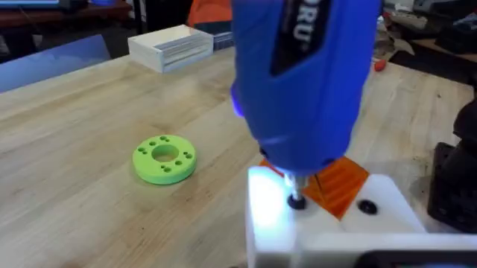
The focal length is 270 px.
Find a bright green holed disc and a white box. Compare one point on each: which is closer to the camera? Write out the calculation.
Bright green holed disc: at (165, 158), depth ≈ 40.1 cm
White box: at (171, 45), depth ≈ 63.9 cm
Compare the depths: 40.1 < 63.9
Closer to the camera: bright green holed disc
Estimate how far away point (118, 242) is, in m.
0.295
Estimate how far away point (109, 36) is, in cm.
175.5
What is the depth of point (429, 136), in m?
0.523
